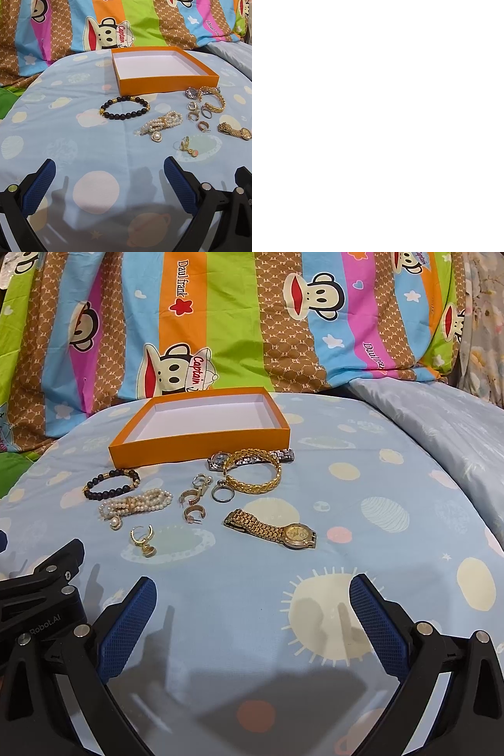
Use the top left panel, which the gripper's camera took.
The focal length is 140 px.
Prompt: Estimate the distance between the camera and the orange box @ [164, 81]. Answer in inches.
Response: Its depth is about 8.4 in.

Prompt: how far away is the bed @ [68, 152] from the camera in this shot
Answer in inches.
Response: Somewhere near 6.1 in.

Prompt: Which is closer: the spot at pixel [122, 154], the spot at pixel [87, 68]?
Response: The spot at pixel [122, 154] is the nearer one.

Prompt: i need the depth for the spot at pixel [3, 140]
Answer in inches.
Response: It's about 6.5 in away.

Prompt: Of the spot at pixel [143, 78] and the spot at pixel [55, 202], which lies nearer to the camera?
Response: The nearer one is the spot at pixel [55, 202].

Prompt: Now find how far the bed @ [68, 152] is from the spot at pixel [122, 154]. Answer in inches.
Response: Roughly 2.6 in.

